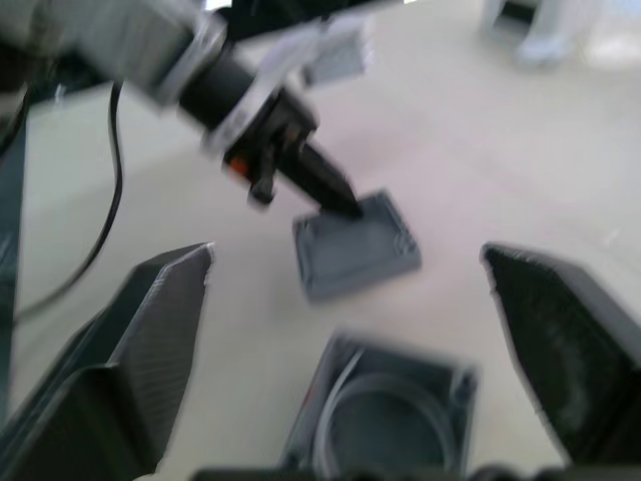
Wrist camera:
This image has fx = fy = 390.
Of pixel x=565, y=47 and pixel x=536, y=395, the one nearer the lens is pixel x=536, y=395.
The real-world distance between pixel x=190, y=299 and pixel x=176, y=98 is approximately 0.155 m.
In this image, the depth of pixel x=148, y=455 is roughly 0.066 m.
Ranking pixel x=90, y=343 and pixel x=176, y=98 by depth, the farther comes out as pixel x=176, y=98.
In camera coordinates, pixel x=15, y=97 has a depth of 0.204 m.
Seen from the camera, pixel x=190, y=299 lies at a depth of 0.086 m.
